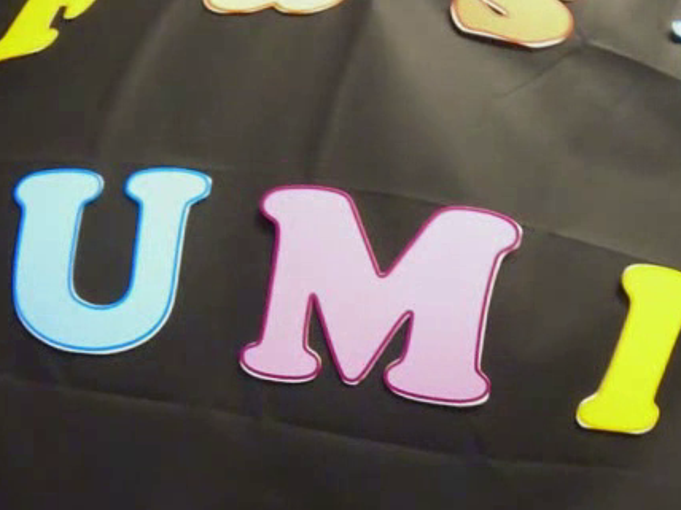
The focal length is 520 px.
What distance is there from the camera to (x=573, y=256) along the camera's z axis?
703 millimetres

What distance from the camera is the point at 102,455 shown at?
70.9cm

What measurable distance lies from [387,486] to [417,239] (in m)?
0.407

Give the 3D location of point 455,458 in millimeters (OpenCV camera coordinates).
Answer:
(160, 328, 670)

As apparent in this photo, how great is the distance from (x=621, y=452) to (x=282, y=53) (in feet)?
2.906

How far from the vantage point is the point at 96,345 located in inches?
28.84

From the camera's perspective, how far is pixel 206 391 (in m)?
0.708

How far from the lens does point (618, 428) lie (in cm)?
66.6

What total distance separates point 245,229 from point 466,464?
19.61 inches

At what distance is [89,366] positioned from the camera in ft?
2.385

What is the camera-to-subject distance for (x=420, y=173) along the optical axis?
730 mm

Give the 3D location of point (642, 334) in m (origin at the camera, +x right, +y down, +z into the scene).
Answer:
(0.447, 0.116, 0.680)

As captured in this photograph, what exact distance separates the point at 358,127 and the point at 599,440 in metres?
0.642

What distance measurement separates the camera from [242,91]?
0.758 meters

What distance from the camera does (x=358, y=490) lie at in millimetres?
673

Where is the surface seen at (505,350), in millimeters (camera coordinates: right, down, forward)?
(228, 148, 688)

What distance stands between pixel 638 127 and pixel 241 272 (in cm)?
65.8

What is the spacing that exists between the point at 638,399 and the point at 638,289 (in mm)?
197
